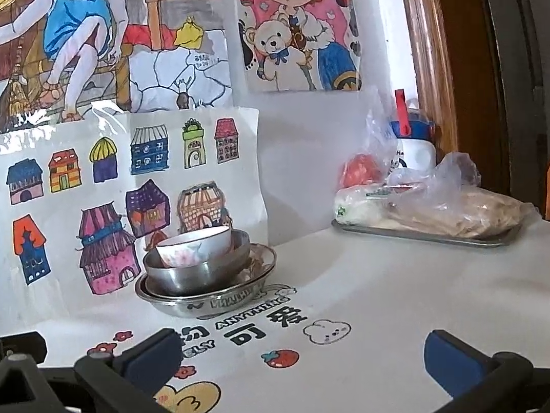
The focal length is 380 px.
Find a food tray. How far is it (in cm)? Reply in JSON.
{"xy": [510, 234], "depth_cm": 45.6}
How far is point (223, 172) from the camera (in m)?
0.531
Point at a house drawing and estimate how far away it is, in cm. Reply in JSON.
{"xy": [23, 179], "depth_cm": 35.6}
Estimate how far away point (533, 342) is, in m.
0.253
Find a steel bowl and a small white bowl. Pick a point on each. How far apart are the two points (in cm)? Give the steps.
Steel bowl: at (185, 281), depth ≈ 37.5 cm
Small white bowl: at (191, 248), depth ≈ 38.5 cm
Difference in the image plane ≈ 3.4 cm
Depth difference = 38.5 - 37.5 = 1.0 cm
Straight-line distance = √(difference in the image plane² + depth difference²) = √(3.4² + 1.0²) = 3.5 cm
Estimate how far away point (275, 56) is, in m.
0.552
